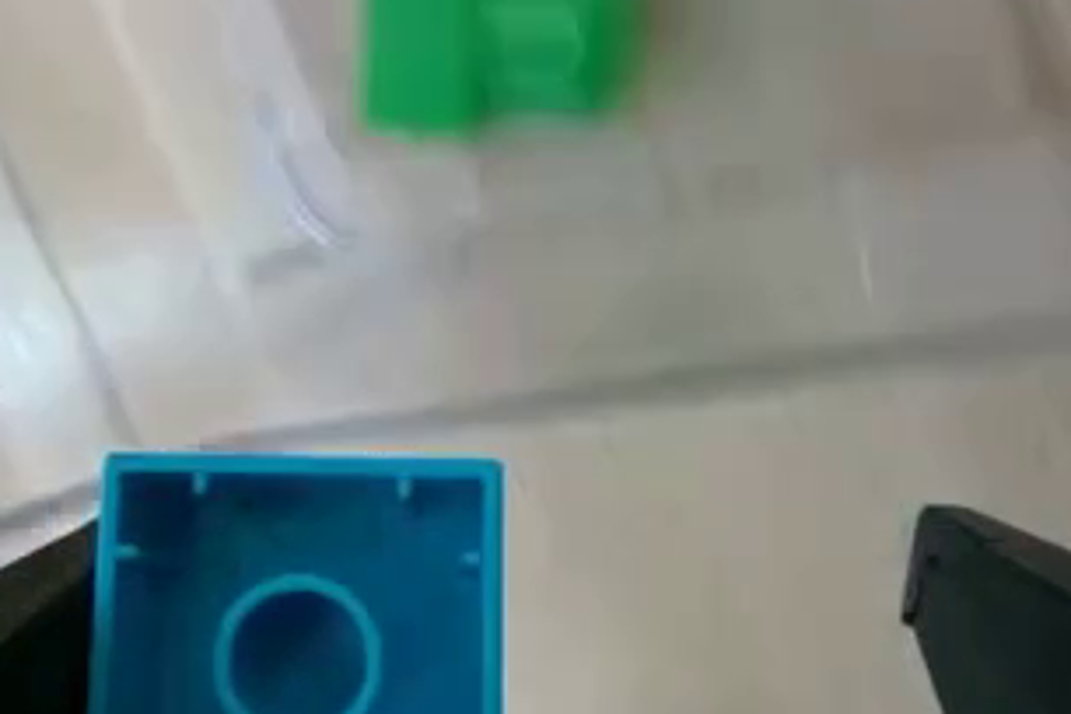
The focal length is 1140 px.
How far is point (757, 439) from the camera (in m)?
0.198
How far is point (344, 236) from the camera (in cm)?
22.7
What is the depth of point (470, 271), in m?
0.216
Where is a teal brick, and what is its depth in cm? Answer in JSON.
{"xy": [302, 663], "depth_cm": 8.4}
